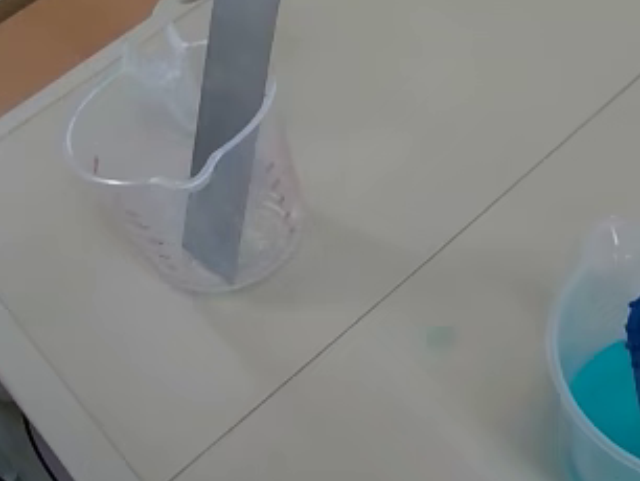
**Please tell me the depth of the plate located at [231, 105] as seen from the camera.**
373 millimeters

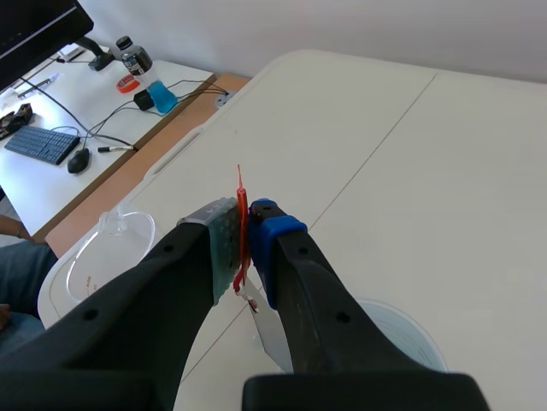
**Please tell me the depth of point [467, 294] as seen from the camera.**
268 millimeters

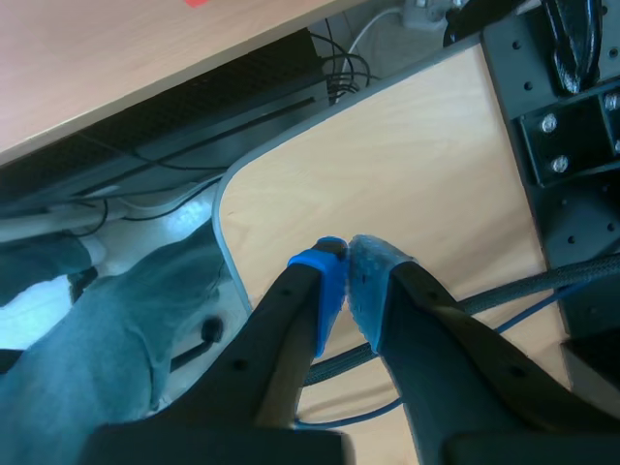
**Please tell me the depth of point [449, 242] as seen from the camera.**
305 millimeters

